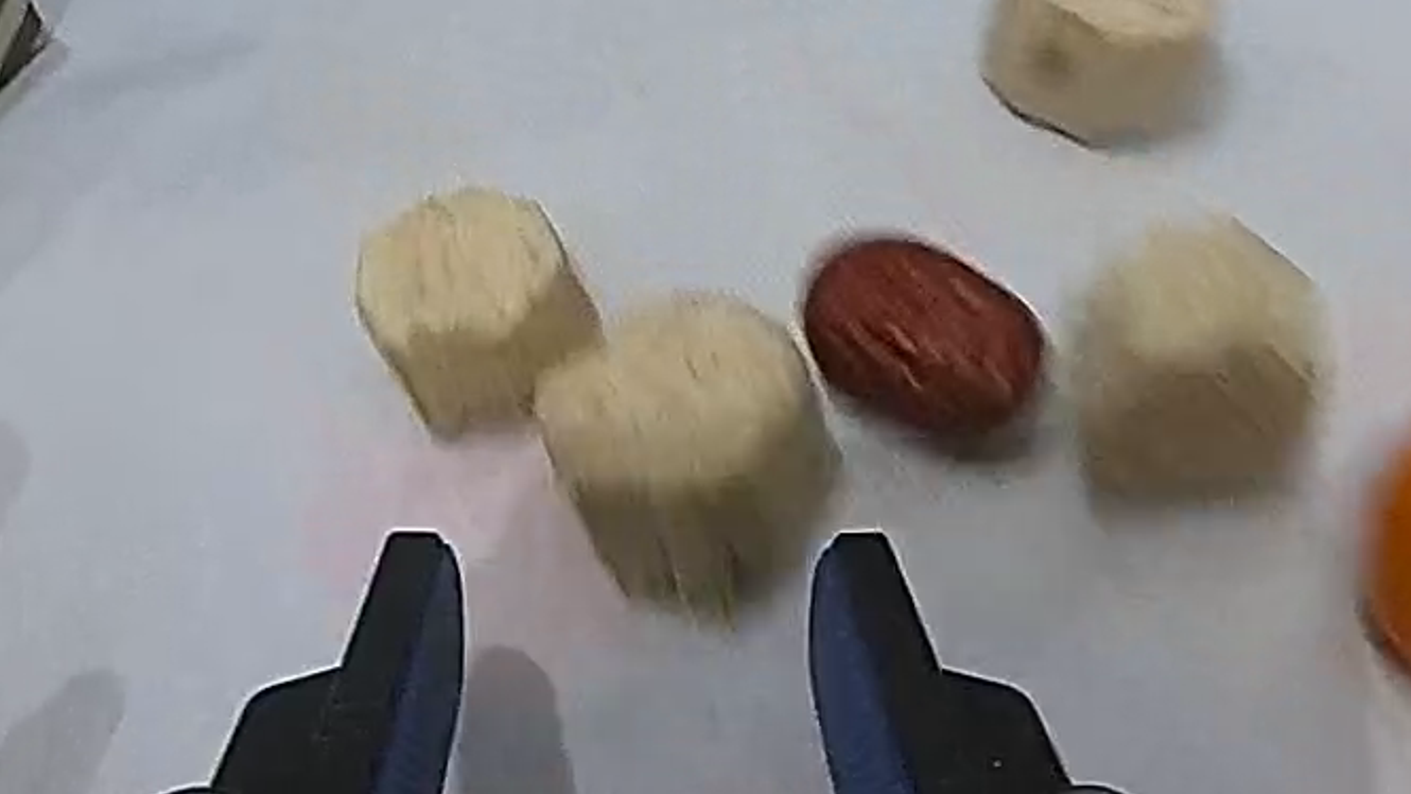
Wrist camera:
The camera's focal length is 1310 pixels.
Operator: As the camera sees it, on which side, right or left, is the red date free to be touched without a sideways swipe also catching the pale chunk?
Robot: right
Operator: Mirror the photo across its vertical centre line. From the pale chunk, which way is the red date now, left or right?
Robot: left
